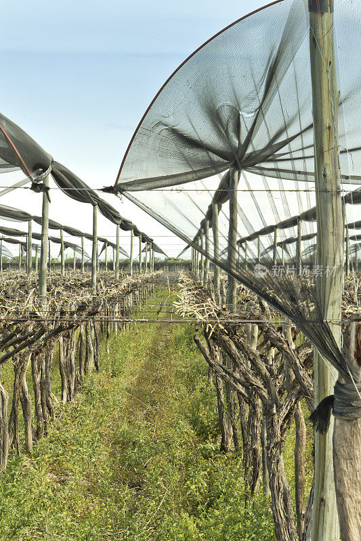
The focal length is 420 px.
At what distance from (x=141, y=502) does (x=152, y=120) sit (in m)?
5.60

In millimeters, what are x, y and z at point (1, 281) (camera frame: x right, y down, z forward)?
(-6891, 431, 16344)

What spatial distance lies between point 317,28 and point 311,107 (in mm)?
430

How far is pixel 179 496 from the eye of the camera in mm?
6629

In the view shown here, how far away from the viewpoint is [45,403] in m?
9.06

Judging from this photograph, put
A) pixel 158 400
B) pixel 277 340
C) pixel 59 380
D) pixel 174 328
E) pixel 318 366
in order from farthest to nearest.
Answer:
pixel 174 328
pixel 59 380
pixel 158 400
pixel 277 340
pixel 318 366

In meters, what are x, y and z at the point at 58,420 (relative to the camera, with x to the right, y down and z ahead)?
(-2.67, 3.28, 9.27)

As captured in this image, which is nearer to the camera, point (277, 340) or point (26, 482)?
point (277, 340)

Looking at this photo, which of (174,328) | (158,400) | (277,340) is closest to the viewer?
(277,340)

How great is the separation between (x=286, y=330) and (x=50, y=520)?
155 inches

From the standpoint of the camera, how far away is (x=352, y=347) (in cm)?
229

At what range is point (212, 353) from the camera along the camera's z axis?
7352mm

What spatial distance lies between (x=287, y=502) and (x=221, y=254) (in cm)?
353

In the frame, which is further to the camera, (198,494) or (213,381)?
(213,381)

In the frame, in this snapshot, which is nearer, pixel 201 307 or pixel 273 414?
pixel 273 414

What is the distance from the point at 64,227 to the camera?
853 inches

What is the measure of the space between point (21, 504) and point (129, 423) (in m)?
3.62

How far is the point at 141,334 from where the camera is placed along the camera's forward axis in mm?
18453

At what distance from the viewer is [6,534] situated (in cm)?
531

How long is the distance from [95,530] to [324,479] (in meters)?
3.93

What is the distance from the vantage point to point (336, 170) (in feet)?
8.20

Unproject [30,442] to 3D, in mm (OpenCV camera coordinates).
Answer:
(-2850, 3268, 8039)

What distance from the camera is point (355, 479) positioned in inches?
89.3
